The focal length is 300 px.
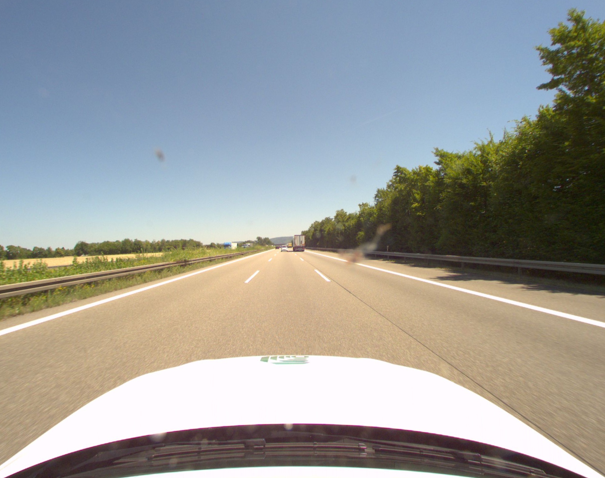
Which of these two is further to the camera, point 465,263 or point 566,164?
point 465,263

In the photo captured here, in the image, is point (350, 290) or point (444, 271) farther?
point (444, 271)

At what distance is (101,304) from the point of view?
777 centimetres

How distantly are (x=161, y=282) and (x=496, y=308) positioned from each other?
40.2 feet

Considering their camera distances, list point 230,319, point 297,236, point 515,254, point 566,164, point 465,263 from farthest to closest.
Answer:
1. point 297,236
2. point 465,263
3. point 515,254
4. point 566,164
5. point 230,319

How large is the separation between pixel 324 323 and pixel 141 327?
138 inches

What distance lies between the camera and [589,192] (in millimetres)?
11835

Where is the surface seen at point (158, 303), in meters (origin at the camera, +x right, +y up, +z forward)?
(-3.99, -1.75, 7.91)

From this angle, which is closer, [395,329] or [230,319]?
[395,329]

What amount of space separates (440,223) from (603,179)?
1289 centimetres

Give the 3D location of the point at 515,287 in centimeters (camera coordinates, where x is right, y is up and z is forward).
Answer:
(694, -159, 1040)

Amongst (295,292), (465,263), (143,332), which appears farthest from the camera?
(465,263)

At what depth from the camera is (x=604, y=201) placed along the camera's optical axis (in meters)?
11.3

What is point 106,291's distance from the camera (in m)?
10.0

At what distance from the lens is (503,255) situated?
16171 mm

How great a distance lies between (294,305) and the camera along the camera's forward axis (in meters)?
7.52

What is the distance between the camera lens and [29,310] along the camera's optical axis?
6.82 metres

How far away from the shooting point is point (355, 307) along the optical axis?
7.31 meters

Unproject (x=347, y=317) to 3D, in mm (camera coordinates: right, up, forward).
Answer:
(894, -1592, 6178)

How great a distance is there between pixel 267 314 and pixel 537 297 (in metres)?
7.38

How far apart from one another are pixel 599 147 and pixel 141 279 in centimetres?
1878

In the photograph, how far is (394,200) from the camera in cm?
3152

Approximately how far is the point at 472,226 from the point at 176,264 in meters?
18.4
